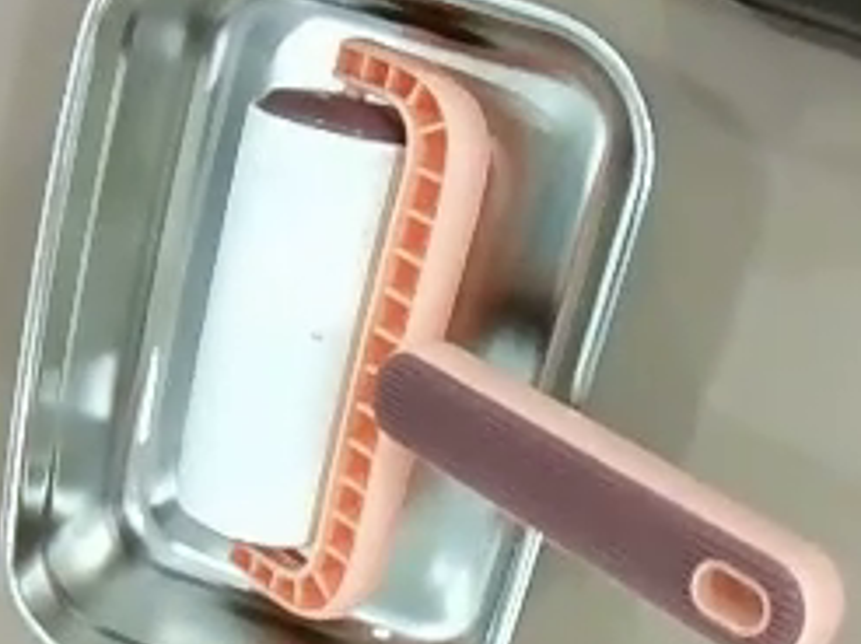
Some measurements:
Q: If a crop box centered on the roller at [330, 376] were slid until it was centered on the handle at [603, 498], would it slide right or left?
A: right
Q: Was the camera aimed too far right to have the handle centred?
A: no
